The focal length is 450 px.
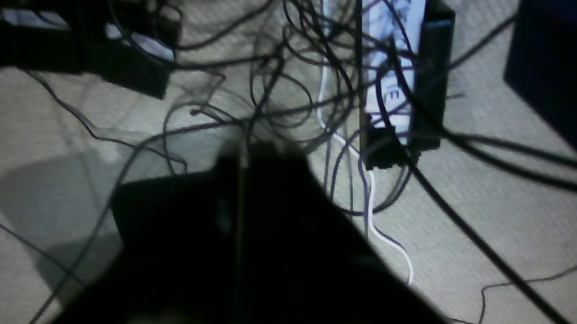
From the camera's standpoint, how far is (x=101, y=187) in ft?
2.70

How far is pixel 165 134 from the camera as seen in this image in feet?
2.54

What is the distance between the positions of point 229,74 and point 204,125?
10.0cm

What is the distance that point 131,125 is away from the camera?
0.77 m

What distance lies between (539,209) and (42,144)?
3.145 ft

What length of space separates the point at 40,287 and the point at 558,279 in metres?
1.15

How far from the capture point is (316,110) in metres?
0.76

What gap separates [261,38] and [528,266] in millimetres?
744

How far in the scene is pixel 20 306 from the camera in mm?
977

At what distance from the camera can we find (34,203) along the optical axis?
2.757 ft

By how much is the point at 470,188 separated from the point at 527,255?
225mm

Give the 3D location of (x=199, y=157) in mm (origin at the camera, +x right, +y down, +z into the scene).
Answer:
(-159, -8, 788)

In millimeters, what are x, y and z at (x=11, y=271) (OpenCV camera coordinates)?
(-611, 239, 926)

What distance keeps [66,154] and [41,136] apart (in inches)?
2.01

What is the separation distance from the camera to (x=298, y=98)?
0.75 metres

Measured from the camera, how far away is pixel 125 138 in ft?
2.56

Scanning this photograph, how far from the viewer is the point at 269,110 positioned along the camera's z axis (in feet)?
2.48

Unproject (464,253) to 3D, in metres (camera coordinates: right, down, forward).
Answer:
(0.376, 0.199, 0.965)
